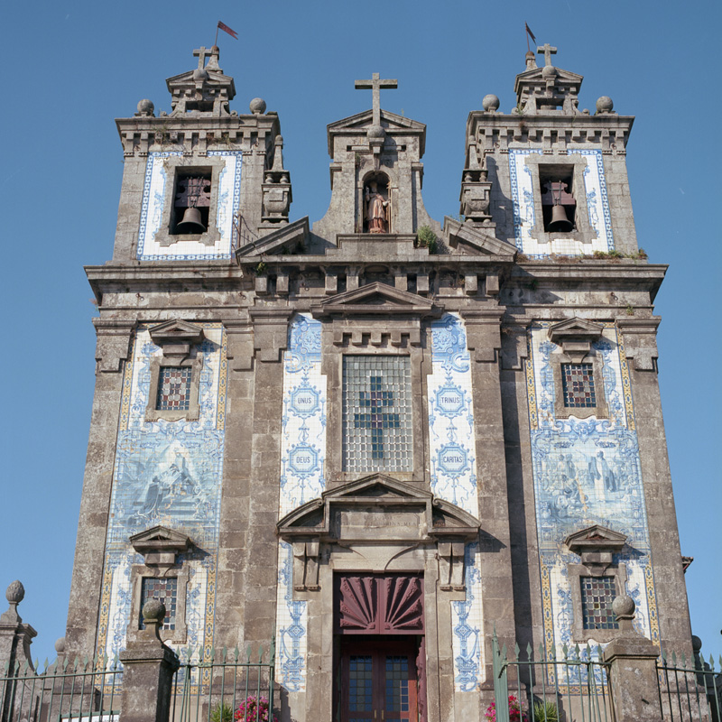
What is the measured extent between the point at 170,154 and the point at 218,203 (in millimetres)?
1907

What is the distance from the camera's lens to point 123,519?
68.8 feet

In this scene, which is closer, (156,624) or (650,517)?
(156,624)

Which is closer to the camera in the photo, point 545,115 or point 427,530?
point 427,530

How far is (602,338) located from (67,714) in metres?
12.8

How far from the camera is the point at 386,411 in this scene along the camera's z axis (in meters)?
21.5

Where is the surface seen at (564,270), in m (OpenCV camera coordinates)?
(4.37, -1.95, 23.33)

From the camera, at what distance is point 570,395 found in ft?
73.2

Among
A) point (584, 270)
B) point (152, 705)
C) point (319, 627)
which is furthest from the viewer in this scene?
point (584, 270)

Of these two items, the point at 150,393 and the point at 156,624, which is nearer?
the point at 156,624

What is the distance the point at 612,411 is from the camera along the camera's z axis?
22.1 metres

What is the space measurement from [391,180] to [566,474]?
25.2 ft

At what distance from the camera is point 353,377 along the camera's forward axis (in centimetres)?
2192

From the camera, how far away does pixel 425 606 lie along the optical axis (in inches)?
773

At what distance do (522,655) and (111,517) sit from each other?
8185mm

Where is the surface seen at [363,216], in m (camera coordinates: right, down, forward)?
(0.05, -3.21, 24.08)

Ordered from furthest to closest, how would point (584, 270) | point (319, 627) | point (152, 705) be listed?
point (584, 270), point (319, 627), point (152, 705)

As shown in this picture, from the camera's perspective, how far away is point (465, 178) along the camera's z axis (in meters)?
24.5

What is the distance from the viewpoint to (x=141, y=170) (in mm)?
25250

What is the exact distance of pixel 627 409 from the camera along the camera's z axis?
22156 millimetres

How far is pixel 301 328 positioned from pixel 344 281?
1401 millimetres

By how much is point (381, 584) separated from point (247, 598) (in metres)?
2.45

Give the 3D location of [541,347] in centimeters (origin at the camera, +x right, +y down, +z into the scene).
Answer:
(378, -27, 2272)
